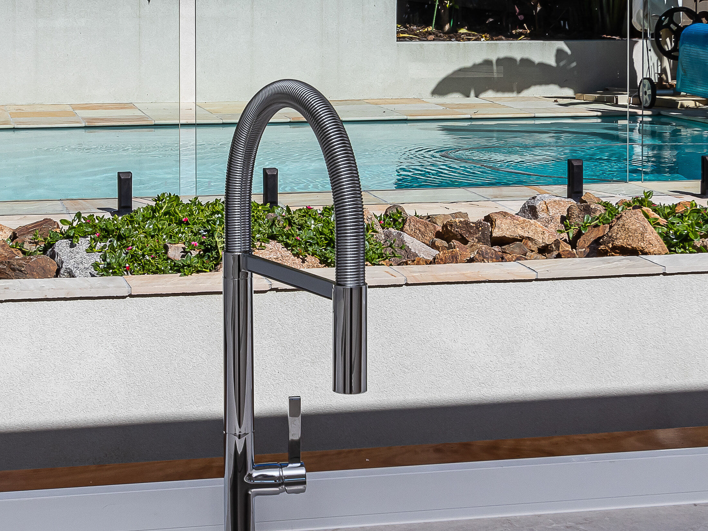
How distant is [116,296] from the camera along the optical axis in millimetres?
3182

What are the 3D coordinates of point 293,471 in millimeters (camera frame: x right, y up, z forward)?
(-50, -168, 1246)

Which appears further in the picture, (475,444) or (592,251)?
(592,251)

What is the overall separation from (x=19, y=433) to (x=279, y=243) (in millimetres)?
1111

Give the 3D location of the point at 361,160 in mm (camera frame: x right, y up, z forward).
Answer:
(22, 325, 4649)

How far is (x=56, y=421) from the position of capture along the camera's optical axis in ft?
10.5

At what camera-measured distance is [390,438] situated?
3.38 m

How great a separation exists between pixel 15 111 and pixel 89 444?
124cm

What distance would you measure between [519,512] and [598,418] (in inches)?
86.2

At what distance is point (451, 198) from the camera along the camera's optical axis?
472 centimetres

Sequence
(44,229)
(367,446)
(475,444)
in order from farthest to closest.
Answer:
(44,229)
(367,446)
(475,444)

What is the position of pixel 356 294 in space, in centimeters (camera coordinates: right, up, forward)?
(0, -2, 111)

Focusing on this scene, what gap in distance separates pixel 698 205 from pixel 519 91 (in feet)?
2.25

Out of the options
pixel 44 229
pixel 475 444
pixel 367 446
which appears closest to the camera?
pixel 475 444

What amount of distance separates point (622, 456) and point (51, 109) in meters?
2.87

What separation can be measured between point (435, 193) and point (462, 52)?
557mm

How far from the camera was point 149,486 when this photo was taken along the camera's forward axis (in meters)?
1.41

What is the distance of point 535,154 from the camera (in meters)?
4.99

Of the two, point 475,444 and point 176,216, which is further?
point 176,216

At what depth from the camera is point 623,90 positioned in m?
5.05

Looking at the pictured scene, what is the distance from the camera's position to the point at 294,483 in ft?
4.09

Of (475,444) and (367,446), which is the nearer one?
(475,444)

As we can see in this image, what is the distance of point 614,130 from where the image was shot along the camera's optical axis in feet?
16.3
